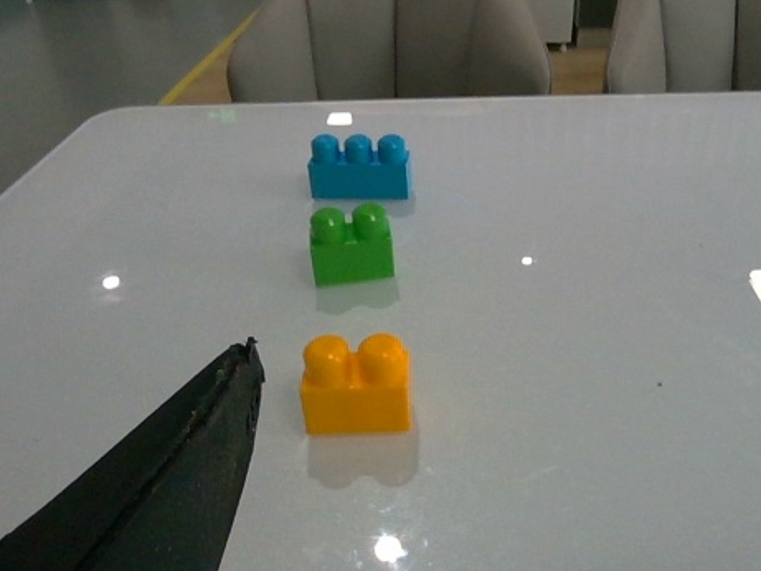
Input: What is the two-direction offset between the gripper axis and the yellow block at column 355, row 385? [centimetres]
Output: Shift 6.3 centimetres left and 21.5 centimetres down.
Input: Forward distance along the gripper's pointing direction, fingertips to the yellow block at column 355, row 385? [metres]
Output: Approximately 0.196 metres.
